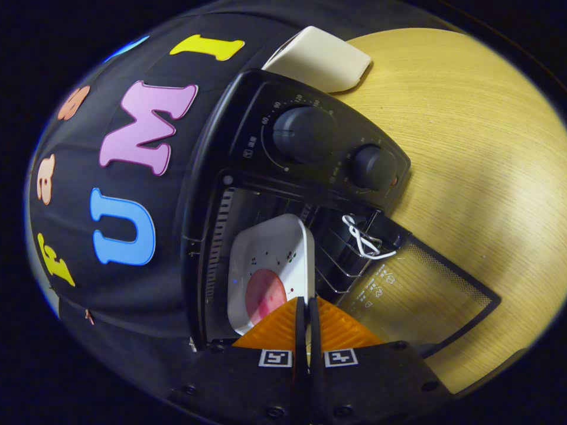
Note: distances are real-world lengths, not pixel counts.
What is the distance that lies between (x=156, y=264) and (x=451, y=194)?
924mm

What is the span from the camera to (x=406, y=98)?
188mm

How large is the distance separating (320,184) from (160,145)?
0.68m

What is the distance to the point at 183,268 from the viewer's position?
12.2 cm

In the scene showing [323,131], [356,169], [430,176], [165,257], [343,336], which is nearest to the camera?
[343,336]

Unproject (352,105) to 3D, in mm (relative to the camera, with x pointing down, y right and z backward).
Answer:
(-232, 120, -294)

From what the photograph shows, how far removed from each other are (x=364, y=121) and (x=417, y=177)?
107mm

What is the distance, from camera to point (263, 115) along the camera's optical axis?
9.6 cm

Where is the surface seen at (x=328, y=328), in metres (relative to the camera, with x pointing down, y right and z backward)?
(0.077, 0.023, -0.091)

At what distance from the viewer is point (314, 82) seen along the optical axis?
0.29 metres

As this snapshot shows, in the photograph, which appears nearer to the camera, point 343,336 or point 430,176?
point 343,336

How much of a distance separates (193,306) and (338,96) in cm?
47.3

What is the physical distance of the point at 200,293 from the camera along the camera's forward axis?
13.5cm

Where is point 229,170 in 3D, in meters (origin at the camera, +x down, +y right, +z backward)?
(-0.027, -0.031, -0.104)

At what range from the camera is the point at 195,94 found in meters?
0.52

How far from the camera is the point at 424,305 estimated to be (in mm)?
130

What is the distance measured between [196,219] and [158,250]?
73.7cm

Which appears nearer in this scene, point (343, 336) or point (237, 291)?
point (343, 336)

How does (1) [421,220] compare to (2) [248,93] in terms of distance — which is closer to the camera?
(2) [248,93]

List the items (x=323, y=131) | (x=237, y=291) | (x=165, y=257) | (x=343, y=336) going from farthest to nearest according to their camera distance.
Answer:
(x=165, y=257) → (x=237, y=291) → (x=323, y=131) → (x=343, y=336)

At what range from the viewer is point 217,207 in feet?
0.37

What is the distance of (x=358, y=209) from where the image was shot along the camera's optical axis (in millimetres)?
159
